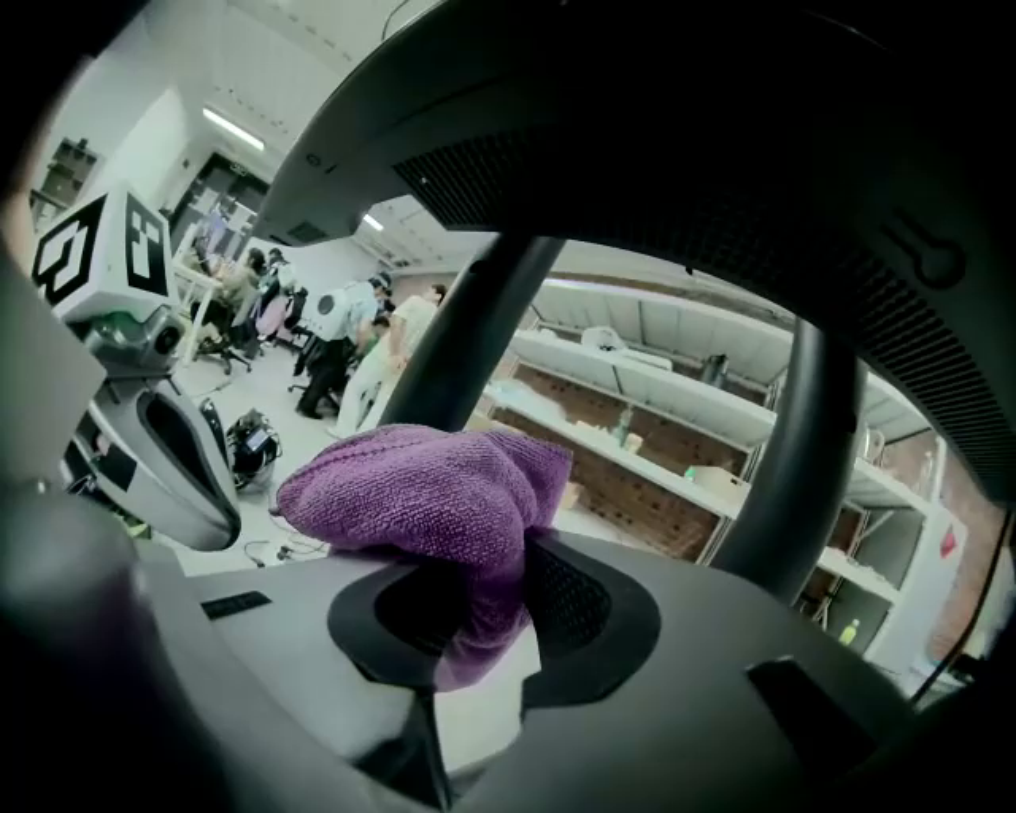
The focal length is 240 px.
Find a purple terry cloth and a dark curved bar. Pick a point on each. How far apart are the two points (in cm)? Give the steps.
Purple terry cloth: pixel (461, 497), depth ≈ 7.8 cm
Dark curved bar: pixel (461, 351), depth ≈ 13.1 cm
Gap across the image ≈ 6.2 cm
Depth gap = 13.1 - 7.8 = 5.3 cm
Total distance = sqrt(gap across the image^2 + depth gap^2) = sqrt(6.2^2 + 5.3^2) = 8.2 cm
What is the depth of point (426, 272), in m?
4.030
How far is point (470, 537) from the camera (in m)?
0.074
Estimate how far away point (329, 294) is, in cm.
159.3
